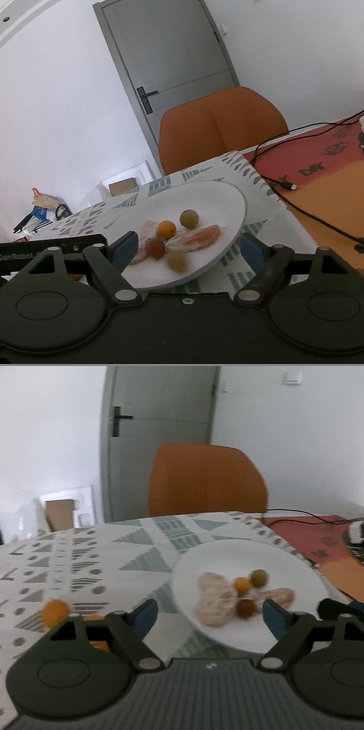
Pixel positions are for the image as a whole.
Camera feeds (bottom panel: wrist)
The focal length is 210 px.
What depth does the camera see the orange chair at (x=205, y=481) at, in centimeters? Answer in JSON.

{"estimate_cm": 72.8}

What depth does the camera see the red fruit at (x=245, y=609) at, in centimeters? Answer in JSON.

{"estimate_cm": 22.6}

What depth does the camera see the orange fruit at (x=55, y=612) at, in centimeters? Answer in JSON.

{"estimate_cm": 17.0}

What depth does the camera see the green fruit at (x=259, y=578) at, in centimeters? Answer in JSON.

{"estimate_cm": 27.4}

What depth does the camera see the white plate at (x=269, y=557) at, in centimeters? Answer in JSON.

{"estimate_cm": 31.5}

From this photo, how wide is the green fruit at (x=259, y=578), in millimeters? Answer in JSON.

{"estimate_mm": 26}

